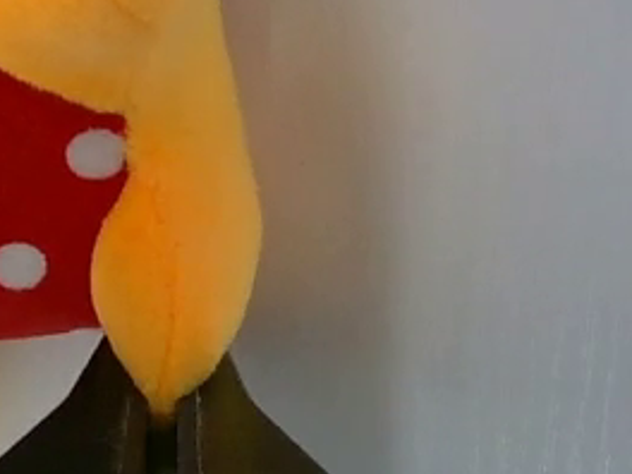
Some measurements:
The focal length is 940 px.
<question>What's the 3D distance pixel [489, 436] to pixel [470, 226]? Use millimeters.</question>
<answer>~30 millimeters</answer>
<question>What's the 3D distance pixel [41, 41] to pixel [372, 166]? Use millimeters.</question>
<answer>~65 millimeters</answer>
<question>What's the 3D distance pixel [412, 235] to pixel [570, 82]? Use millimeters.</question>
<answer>~30 millimeters</answer>
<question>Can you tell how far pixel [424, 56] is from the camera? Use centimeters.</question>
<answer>It's roughly 13.8 centimeters from the lens.</answer>
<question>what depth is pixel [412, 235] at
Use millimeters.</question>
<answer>Around 139 millimeters.</answer>
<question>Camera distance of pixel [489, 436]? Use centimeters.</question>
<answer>Maybe 13.6 centimeters.</answer>
